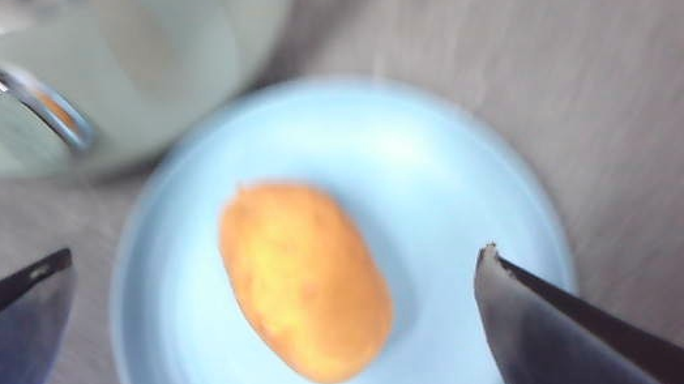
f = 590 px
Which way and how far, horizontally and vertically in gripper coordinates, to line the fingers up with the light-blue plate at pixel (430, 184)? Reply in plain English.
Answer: In gripper coordinates, pointing the fingers straight at the light-blue plate at pixel (430, 184) calls for a shift of 7.7 cm right and 5.0 cm down.
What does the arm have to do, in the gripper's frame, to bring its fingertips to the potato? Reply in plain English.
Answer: Relative to the jaws and in their own frame, the potato is 1.4 cm right, 6.0 cm down and 7.7 cm forward.
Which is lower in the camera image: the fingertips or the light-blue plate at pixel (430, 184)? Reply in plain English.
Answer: In the camera image, the fingertips appear lower than the light-blue plate at pixel (430, 184).
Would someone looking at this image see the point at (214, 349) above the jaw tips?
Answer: No.
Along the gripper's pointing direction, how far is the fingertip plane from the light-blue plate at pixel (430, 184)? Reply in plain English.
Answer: The remaining forward travel before the fingers are even with the light-blue plate is 15.4 cm.
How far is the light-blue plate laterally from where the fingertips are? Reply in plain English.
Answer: The side offset from the fingertips to the light-blue plate works out to 7.7 cm right.
